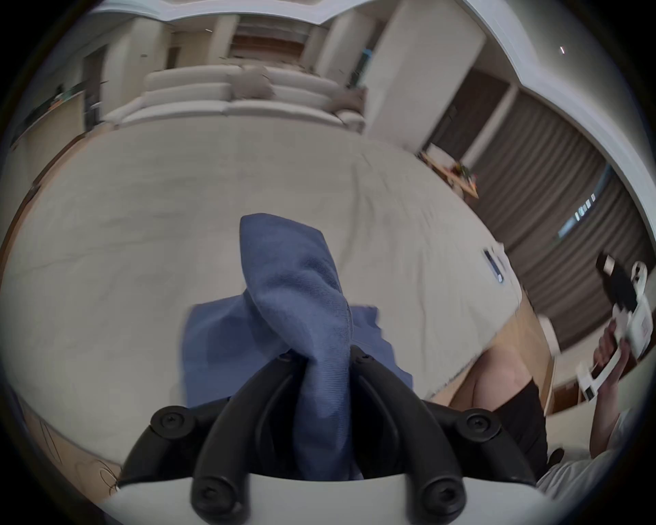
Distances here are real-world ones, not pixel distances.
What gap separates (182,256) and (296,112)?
5.990 feet

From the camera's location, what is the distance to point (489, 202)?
2271 millimetres

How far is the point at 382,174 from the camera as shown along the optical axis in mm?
628

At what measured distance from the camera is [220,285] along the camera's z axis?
0.749 feet

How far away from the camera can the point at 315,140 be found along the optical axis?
0.66 metres

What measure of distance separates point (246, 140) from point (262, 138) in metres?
0.06

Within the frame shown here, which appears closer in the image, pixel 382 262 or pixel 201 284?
pixel 201 284

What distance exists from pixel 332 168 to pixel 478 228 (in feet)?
2.33

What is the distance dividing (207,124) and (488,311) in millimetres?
1138

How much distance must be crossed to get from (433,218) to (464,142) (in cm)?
328.5

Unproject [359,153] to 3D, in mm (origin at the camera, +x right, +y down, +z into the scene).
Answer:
(127, -444, 703)

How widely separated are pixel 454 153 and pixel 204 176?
3772 mm

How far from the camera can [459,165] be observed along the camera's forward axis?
164.3 centimetres

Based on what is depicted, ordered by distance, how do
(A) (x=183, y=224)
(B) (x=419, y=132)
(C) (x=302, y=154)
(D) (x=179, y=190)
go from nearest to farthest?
(A) (x=183, y=224) → (D) (x=179, y=190) → (C) (x=302, y=154) → (B) (x=419, y=132)

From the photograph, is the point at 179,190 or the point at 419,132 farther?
the point at 419,132

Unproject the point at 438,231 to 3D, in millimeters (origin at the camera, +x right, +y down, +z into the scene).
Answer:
(331, -94, 517)

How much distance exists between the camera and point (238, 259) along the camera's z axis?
25.9 centimetres

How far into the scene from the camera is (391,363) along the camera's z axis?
0.22m

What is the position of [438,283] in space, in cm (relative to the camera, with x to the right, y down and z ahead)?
(23.8, 4.3, 37.6)

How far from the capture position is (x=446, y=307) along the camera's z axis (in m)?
0.34

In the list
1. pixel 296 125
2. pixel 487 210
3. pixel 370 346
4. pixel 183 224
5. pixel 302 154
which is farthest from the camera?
pixel 487 210

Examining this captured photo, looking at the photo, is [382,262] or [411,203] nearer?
[382,262]

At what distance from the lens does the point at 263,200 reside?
34.8cm
